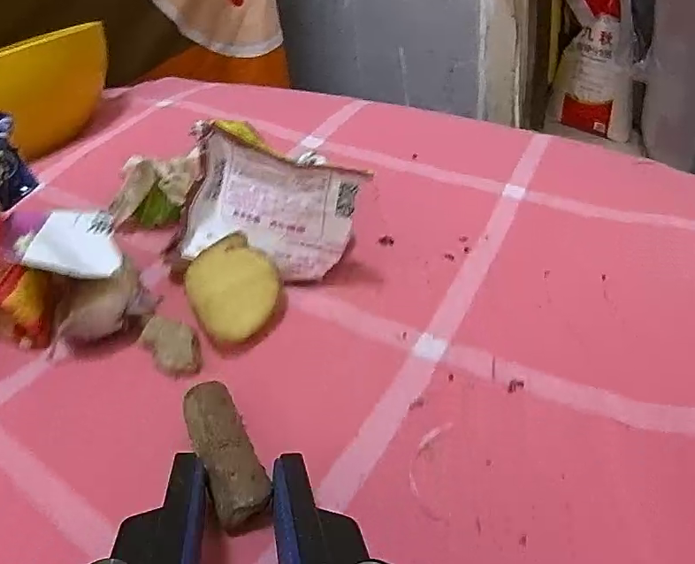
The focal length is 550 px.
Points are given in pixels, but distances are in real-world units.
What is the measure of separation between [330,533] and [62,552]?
71 millimetres

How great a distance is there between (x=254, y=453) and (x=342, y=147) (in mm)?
187

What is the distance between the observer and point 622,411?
0.137 m

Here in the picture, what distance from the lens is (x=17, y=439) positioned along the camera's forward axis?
0.435 ft

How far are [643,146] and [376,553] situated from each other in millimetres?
1510

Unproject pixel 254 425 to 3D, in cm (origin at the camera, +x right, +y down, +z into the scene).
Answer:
(-2.5, 3.9, 14.2)

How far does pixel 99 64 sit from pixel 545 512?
31.6 cm

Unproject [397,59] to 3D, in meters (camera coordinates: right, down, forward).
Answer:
(0.075, -0.287, 0.666)

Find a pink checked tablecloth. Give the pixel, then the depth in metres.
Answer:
(544, 304), 0.178 metres

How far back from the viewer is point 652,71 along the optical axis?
1196mm

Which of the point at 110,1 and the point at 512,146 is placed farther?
the point at 110,1

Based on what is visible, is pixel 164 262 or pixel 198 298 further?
pixel 164 262

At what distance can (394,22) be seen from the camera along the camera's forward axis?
2.078 ft

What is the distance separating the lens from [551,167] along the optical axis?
0.253 meters

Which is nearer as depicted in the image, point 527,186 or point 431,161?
point 527,186

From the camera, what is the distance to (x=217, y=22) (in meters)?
0.481

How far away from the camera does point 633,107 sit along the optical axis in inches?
53.59

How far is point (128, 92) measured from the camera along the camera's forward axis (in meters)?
0.349
